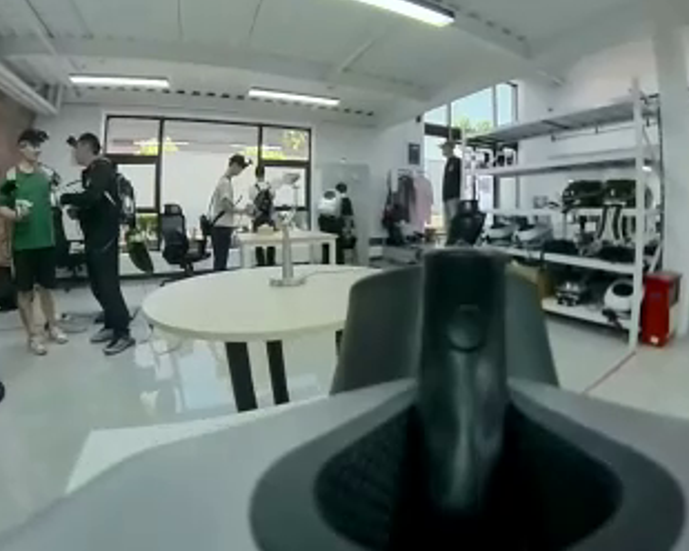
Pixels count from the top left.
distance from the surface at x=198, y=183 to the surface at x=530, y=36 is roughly 4.63 metres
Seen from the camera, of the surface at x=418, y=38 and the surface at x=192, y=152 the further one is the surface at x=192, y=152.
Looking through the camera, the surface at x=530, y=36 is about 2.46 metres away.
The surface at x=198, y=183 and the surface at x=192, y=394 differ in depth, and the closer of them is the surface at x=192, y=394.
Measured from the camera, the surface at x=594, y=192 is 2.00 metres away.
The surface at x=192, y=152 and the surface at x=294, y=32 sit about 2.45 metres from each other.
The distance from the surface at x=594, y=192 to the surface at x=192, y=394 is 3.12 metres.
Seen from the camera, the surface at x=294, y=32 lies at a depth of 2.91 metres.
